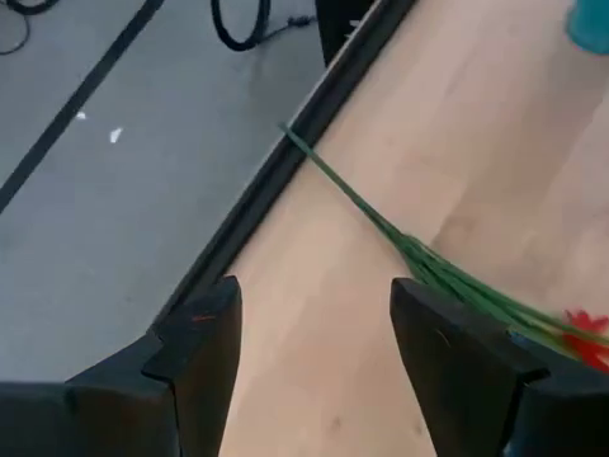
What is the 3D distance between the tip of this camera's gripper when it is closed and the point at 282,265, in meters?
0.19

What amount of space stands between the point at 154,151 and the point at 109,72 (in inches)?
16.06

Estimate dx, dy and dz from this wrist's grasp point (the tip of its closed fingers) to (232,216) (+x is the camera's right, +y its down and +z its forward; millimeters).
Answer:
(-56, -29, 188)

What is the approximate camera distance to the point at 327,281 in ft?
0.96

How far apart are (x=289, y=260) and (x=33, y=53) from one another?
1.84m

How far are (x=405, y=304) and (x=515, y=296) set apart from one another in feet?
0.69

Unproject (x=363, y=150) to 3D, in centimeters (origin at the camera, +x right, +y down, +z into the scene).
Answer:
(4.4, -5.9, 31.6)

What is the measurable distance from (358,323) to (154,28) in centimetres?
162.6

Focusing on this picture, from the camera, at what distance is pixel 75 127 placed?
1.47 metres

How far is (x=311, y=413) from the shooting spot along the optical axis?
10.74 inches

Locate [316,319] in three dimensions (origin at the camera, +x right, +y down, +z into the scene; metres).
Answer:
(0.008, 0.063, 0.288)

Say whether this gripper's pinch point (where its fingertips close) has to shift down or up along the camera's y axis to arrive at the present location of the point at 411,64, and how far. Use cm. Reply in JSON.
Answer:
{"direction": "up", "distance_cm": 14.9}

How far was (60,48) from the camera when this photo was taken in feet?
5.19

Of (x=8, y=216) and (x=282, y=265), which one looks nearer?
(x=282, y=265)

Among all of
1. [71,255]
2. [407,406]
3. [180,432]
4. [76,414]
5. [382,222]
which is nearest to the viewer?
[76,414]

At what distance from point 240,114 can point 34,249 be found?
84.7 cm

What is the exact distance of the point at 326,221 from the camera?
305 mm

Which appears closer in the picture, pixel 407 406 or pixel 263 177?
pixel 407 406

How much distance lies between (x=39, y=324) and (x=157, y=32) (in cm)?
113.0

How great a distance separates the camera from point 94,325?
1252mm

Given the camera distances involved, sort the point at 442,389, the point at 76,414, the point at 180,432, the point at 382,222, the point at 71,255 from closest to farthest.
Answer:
the point at 76,414
the point at 180,432
the point at 442,389
the point at 382,222
the point at 71,255

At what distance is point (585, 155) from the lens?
0.958ft

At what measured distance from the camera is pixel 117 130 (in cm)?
143.7

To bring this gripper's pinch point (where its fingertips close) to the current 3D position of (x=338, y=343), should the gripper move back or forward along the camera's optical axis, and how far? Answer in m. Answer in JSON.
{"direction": "forward", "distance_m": 0.172}

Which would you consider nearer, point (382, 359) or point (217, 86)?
point (382, 359)

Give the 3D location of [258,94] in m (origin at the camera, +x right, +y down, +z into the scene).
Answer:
(-0.159, -0.452, 1.387)

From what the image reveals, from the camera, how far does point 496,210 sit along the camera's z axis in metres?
0.29
